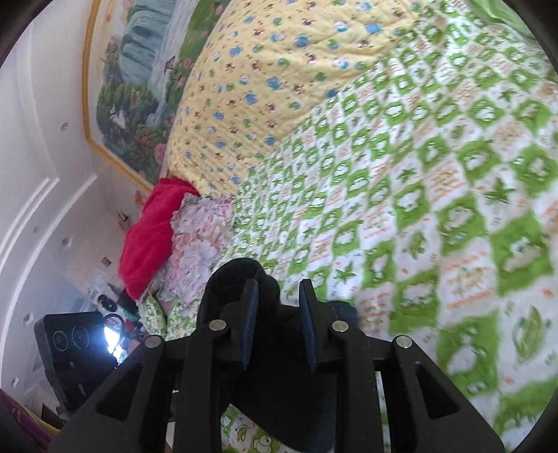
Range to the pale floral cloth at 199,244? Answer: about 68.4cm
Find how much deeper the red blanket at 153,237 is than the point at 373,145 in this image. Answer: about 42.3cm
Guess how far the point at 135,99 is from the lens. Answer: about 81.3cm
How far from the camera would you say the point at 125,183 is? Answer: about 158.4cm
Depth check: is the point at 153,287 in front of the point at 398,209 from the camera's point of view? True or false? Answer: false
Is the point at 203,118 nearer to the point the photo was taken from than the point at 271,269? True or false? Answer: false
